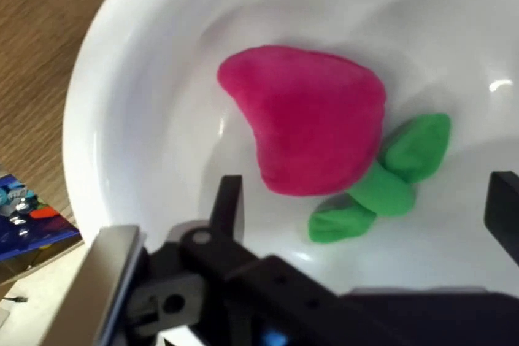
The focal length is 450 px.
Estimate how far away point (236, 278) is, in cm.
9.3
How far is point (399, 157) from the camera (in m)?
0.197
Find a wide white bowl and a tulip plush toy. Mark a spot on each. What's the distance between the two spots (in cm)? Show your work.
Wide white bowl: pixel (508, 15), depth: about 15.8 cm
Tulip plush toy: pixel (307, 94), depth: about 17.0 cm
Gap across the image: about 7.5 cm
Depth gap = 17.0 - 15.8 = 1.2 cm
Straight-line distance = sqrt(gap across the image^2 + depth gap^2) = sqrt(7.5^2 + 1.2^2) = 7.6 cm
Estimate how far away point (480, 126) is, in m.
0.191
